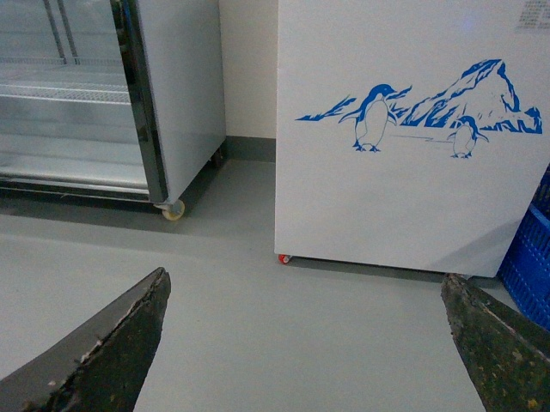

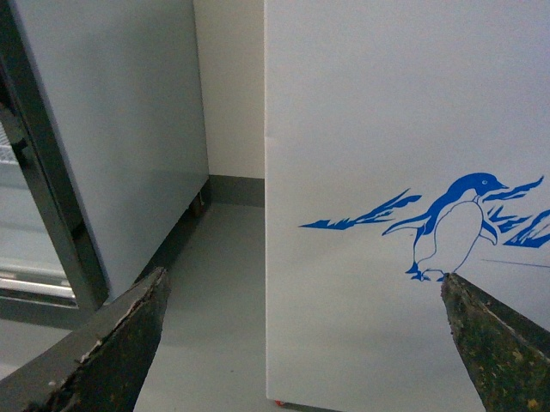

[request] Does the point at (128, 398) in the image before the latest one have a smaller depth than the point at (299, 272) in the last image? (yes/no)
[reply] yes
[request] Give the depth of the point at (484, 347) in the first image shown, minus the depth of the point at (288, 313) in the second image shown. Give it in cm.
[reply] -32.3 cm
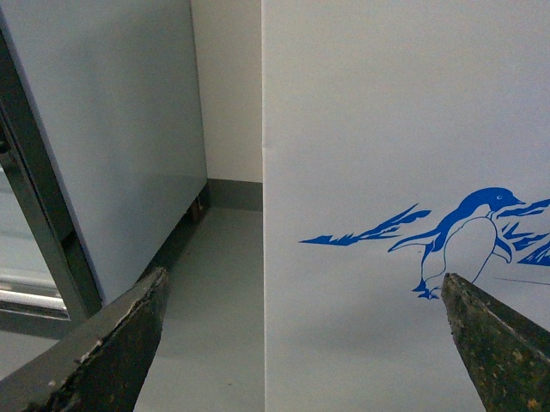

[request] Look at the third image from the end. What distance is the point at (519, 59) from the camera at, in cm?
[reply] roughly 53.0 cm
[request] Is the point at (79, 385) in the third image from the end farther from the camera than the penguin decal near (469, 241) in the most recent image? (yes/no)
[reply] no
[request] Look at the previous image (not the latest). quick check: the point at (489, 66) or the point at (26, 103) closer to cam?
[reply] the point at (489, 66)
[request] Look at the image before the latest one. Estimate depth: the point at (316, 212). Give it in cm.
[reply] roughly 32.7 cm
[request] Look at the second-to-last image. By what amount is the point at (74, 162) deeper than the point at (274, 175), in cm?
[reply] roughly 19.2 cm
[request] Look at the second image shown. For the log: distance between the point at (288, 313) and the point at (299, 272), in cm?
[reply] roughly 6.4 cm
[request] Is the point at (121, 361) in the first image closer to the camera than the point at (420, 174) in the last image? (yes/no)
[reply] yes
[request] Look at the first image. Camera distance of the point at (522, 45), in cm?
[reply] roughly 52.1 cm
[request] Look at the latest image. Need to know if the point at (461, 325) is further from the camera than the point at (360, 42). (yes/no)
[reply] no
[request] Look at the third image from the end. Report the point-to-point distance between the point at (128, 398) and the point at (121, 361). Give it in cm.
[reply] roughly 1.2 cm
